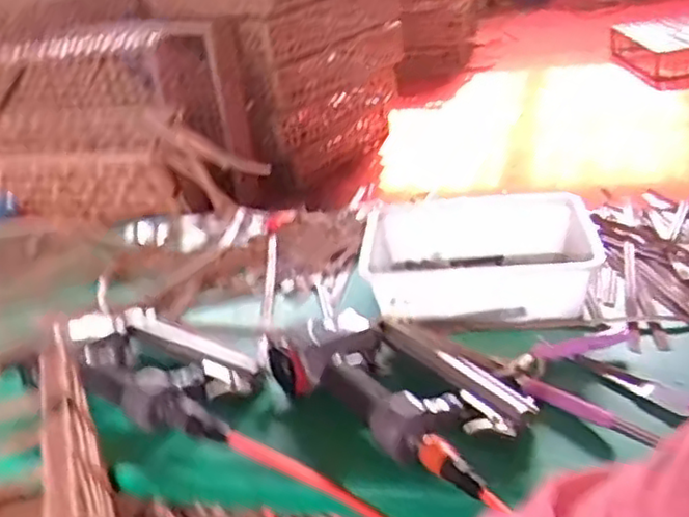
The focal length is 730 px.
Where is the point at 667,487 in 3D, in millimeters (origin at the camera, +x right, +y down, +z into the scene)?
(117, 83, 265)

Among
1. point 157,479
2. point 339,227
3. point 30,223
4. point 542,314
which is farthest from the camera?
point 30,223

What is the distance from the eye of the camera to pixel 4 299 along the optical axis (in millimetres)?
1078

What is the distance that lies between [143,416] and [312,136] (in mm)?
2168

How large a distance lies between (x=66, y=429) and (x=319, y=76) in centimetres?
234.7

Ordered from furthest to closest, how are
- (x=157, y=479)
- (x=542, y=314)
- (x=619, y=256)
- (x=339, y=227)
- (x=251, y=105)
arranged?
(x=251, y=105) > (x=339, y=227) > (x=619, y=256) > (x=542, y=314) > (x=157, y=479)

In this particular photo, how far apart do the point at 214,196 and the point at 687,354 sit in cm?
84.7

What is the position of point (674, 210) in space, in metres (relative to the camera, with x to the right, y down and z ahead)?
(0.455, -0.067, 1.006)

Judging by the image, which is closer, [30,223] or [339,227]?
[339,227]

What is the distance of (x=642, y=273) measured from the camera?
89.0cm

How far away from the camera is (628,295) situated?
0.851m

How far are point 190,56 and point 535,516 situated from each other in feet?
7.180

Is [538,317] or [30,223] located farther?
[30,223]

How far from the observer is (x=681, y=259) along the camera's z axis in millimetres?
891

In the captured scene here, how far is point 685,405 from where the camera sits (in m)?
0.668

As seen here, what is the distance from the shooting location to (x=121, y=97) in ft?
7.761

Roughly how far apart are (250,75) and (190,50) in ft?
0.738

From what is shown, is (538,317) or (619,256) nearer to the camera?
(538,317)

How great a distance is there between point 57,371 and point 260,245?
22.16 inches

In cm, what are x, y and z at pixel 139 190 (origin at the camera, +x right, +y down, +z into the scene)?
(-38.1, -12.6, 136.7)

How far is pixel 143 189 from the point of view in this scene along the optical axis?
1.363m

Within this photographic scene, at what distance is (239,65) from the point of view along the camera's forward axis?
2.372m

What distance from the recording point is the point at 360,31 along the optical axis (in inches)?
108.43
